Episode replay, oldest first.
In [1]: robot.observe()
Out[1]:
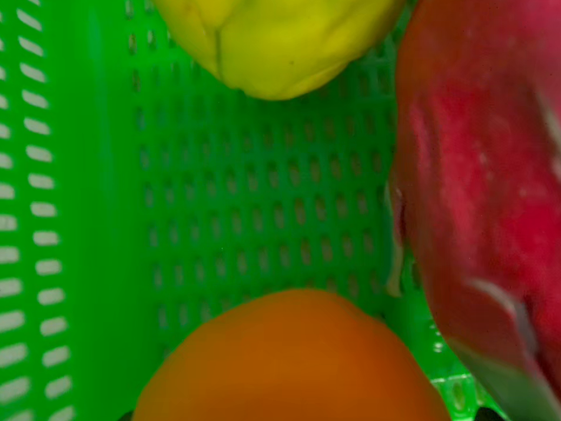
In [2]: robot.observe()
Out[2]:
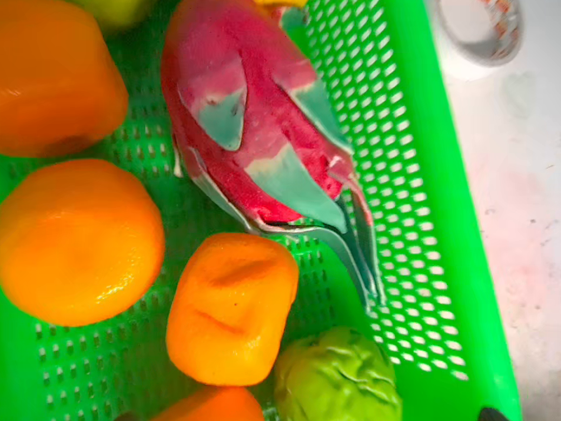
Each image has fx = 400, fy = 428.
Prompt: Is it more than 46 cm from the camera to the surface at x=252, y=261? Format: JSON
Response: {"estimate": false}

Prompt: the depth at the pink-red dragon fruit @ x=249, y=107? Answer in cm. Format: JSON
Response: {"estimate_cm": 17.9}

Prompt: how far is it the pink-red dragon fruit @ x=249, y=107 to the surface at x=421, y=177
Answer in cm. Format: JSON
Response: {"estimate_cm": 9.1}

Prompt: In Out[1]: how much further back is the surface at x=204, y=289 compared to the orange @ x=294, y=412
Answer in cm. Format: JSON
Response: {"estimate_cm": 5.4}

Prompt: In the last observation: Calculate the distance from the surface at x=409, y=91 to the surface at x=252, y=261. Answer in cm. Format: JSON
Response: {"estimate_cm": 11.1}

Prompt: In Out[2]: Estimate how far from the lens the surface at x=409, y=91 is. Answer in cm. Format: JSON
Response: {"estimate_cm": 19.5}

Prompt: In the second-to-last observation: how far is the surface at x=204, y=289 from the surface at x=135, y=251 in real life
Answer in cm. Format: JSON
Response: {"estimate_cm": 2.4}

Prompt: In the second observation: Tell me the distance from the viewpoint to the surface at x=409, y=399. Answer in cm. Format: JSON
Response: {"estimate_cm": 22.0}

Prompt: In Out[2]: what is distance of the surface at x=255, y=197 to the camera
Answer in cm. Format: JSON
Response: {"estimate_cm": 19.9}

